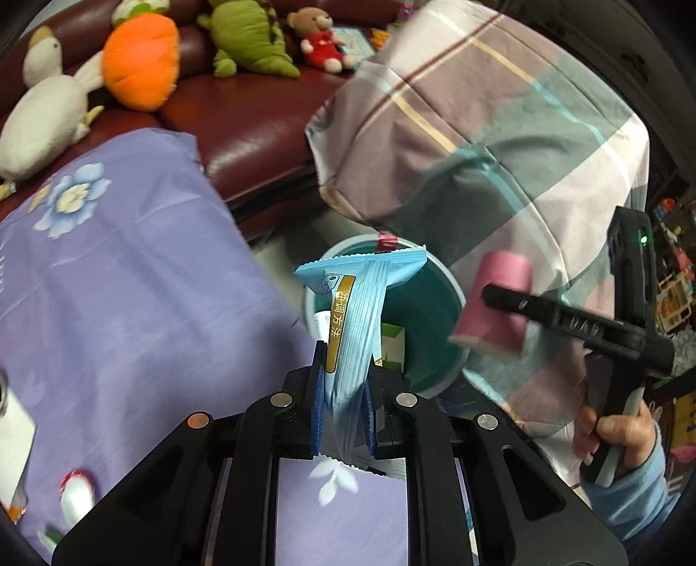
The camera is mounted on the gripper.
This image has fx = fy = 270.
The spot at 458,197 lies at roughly 13.9 inches from the camera.
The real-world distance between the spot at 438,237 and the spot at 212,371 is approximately 14.5 inches.
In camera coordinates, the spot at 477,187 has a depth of 12.8 inches.
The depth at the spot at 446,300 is 15.4 inches.
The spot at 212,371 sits 7.3 inches from the camera.
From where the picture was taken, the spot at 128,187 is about 9.5 inches away.
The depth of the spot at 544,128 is 10.1 inches.
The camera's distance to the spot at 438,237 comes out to 16.0 inches.
